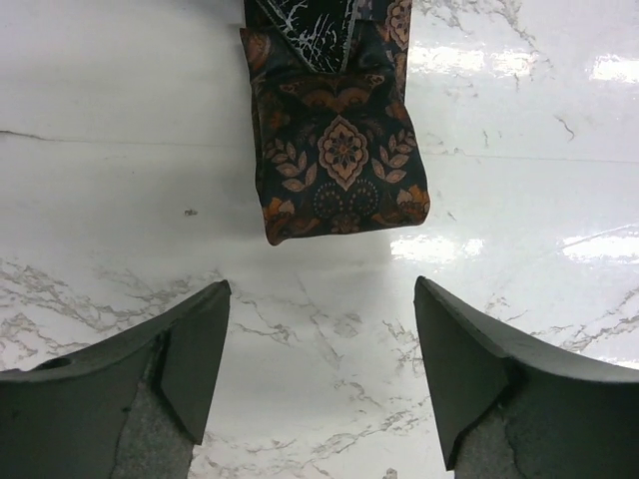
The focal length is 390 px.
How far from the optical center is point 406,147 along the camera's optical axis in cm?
12.5

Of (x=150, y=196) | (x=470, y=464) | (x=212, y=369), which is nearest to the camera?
(x=470, y=464)

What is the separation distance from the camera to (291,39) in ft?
0.42

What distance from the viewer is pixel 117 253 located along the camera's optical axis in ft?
0.53

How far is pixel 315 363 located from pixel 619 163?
6.50 inches

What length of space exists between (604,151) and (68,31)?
22.2 centimetres

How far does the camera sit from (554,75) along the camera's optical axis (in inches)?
6.32

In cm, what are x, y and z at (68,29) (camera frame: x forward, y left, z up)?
(14.0, 9.3, 7.7)

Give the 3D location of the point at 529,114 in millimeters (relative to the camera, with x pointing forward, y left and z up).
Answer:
(164, -86, 53)

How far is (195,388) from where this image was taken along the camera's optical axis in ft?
0.36

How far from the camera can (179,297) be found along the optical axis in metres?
0.17

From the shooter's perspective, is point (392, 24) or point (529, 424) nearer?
point (529, 424)

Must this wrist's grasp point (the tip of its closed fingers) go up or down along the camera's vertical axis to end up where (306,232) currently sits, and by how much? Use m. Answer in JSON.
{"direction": "up", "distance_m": 0.022}

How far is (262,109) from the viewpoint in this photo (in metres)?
0.13

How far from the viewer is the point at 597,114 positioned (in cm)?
16.6

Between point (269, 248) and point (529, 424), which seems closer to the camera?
point (529, 424)

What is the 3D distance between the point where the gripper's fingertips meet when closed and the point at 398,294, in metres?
0.05

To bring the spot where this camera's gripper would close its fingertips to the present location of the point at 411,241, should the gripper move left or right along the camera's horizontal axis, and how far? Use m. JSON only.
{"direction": "right", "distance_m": 0.040}

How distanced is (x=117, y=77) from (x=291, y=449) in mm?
184

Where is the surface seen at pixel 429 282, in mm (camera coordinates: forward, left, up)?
(140, -37, -15)

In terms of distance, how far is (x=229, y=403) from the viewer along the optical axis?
0.611 feet

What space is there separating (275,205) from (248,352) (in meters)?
0.09

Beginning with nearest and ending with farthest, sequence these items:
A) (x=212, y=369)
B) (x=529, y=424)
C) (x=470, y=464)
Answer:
1. (x=529, y=424)
2. (x=470, y=464)
3. (x=212, y=369)

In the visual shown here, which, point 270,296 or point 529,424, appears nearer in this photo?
point 529,424

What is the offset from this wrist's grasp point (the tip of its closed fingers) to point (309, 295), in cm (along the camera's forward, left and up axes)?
(2.6, 0.6, -0.6)

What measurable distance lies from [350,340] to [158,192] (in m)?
0.11

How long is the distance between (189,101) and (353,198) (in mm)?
78
